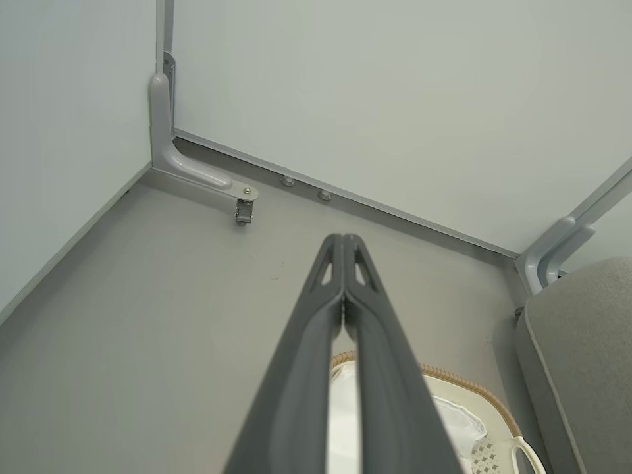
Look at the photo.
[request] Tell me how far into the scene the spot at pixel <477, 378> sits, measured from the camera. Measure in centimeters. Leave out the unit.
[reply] 59.3
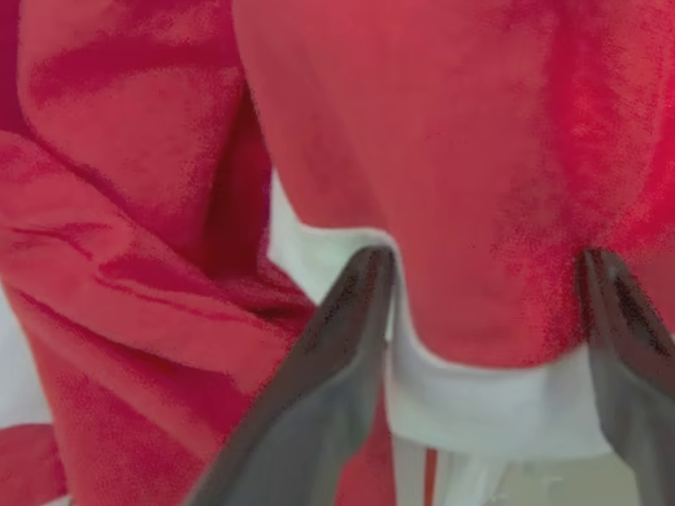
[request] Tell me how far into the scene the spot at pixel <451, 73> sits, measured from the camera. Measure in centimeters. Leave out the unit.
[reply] 9.5
